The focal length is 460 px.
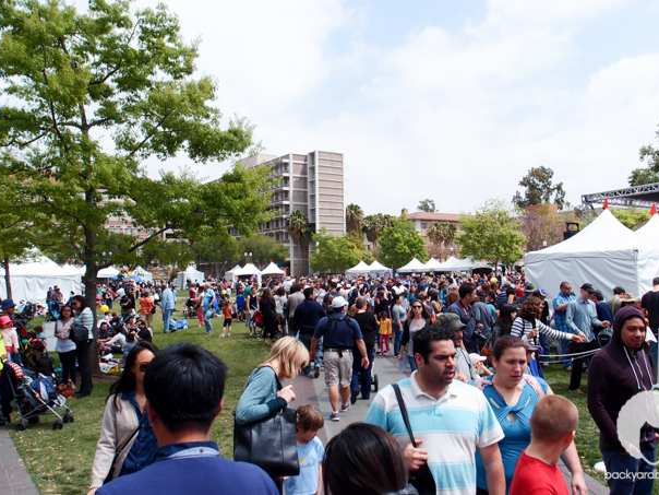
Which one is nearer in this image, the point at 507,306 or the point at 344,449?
the point at 344,449

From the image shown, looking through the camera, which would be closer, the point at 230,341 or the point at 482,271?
the point at 230,341

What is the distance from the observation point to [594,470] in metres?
4.75

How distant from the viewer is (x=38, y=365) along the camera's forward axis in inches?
326

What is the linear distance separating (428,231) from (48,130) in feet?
208

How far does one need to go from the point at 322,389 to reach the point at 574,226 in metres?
17.6

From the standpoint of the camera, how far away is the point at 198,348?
1831 mm

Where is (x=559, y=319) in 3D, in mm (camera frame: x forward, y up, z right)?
(8738, -1390, 4430)

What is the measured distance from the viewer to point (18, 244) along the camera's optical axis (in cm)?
904

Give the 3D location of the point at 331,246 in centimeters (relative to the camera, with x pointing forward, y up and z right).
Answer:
(7378, 16, 31)

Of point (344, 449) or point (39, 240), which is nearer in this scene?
point (344, 449)

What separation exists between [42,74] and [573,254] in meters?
13.2

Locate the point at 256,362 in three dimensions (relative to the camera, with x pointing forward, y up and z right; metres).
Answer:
(11.59, -2.87, -1.81)

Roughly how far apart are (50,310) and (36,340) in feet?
41.0

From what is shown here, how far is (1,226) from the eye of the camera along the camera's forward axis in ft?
33.7

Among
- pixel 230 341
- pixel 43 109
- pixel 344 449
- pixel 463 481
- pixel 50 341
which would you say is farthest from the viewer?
pixel 230 341

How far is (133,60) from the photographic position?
31.0 ft

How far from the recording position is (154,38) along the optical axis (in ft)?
31.7

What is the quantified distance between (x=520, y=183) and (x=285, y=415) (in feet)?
244

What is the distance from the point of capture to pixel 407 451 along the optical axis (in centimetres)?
226

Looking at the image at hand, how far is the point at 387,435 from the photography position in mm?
1556

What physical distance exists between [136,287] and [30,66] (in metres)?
36.7

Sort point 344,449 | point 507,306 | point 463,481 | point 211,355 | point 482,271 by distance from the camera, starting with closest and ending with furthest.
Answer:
1. point 344,449
2. point 211,355
3. point 463,481
4. point 507,306
5. point 482,271
